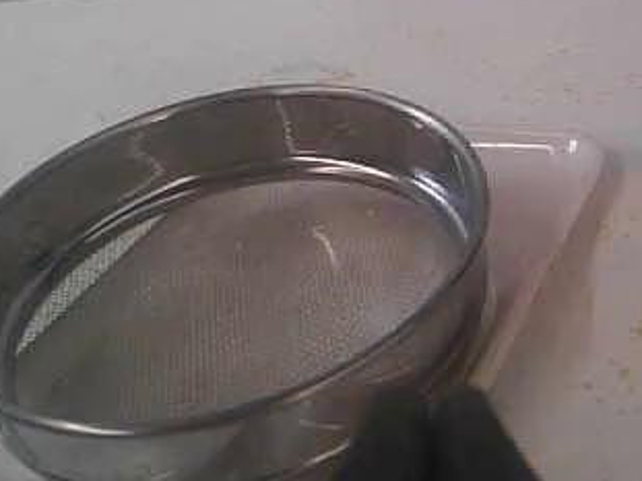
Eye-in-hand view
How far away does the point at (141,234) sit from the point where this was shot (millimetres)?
480 mm
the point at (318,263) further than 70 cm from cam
nope
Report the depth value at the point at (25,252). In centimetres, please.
44.2 cm
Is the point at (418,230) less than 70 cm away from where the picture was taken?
yep
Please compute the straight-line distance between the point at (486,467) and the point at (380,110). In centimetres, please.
34.9 cm
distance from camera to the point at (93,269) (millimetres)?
467 mm
